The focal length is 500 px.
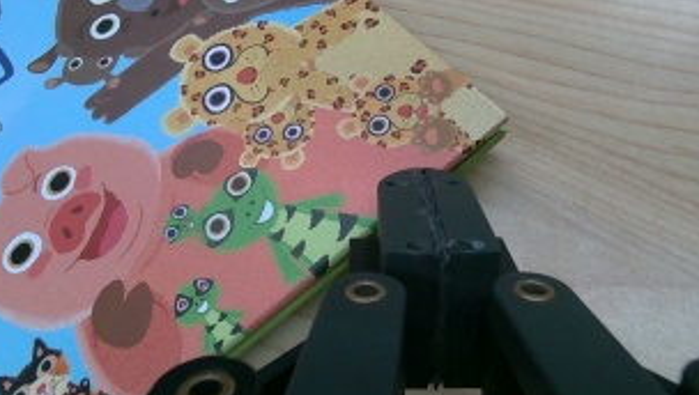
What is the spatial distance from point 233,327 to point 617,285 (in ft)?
0.267

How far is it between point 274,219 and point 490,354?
4.7 cm

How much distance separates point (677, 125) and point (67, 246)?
142 mm

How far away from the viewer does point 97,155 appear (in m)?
0.118

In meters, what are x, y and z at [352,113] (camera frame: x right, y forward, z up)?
(0.001, 0.104, 0.017)

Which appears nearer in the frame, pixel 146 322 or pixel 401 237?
pixel 401 237

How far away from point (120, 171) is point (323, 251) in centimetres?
5.2

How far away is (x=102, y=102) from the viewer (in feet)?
0.419

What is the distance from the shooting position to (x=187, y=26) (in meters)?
0.133

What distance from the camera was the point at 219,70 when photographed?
0.120 metres

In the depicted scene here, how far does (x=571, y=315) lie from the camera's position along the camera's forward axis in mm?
64

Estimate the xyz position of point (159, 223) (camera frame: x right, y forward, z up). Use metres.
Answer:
(-0.038, 0.103, -0.005)

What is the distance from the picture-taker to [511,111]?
131 millimetres

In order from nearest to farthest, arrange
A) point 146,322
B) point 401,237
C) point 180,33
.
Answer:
1. point 401,237
2. point 146,322
3. point 180,33

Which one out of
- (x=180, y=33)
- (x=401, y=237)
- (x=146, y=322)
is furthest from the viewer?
(x=180, y=33)

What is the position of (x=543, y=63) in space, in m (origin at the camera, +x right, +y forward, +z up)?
(0.054, 0.134, 0.037)

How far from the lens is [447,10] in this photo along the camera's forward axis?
14.9 cm

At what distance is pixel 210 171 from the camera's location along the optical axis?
0.105 metres

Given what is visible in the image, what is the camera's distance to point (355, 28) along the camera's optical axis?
4.63 inches

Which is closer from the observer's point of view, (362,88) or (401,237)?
(401,237)

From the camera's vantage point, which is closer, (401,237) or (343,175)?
(401,237)

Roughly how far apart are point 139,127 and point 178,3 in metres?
0.044

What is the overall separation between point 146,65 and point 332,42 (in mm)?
50
